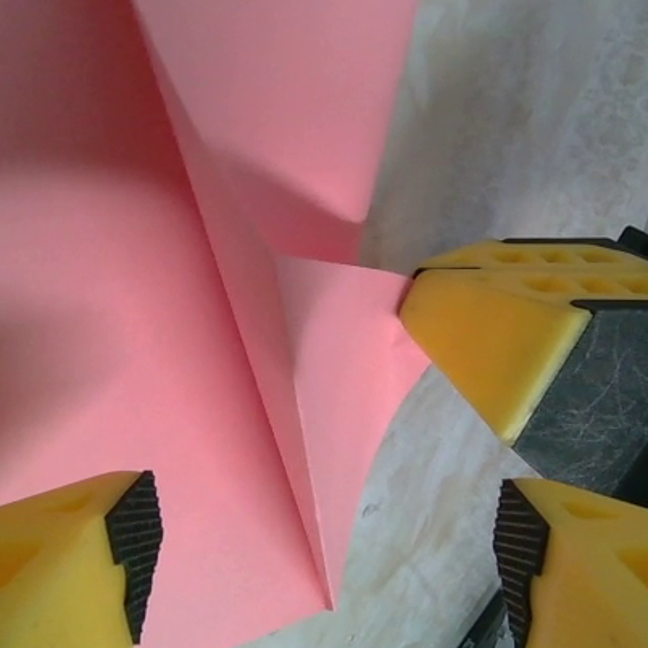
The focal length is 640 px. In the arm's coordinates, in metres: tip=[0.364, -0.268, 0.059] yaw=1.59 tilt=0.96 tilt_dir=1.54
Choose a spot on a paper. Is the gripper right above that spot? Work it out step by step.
Paper: at (170, 316)
Where the gripper would land: (134, 397)
Gap right in the image ≈ 0.010 m
Gap up in the image ≈ 0.013 m
Image right, in the arm's axes = (cos(yaw), sin(yaw)) = (cos(1.59), sin(1.59)) = (-0.019, 1.000)
Image up, in the arm's axes = (-sin(yaw), cos(yaw)) = (-1.000, -0.019)
Move = gap right · image right + gap up · image up = 0.010 · (-0.019, 1.000) + 0.013 · (-1.000, -0.019) = (-0.013, 0.010) m
Goal = tip + move = (0.364, -0.268) + (-0.013, 0.010) = (0.351, -0.258) m
Distance to move = √((-0.013)² + 0.010²) = 0.016 m
Lined up (within 0.02 m)? 0.016 < 0.02, so yes
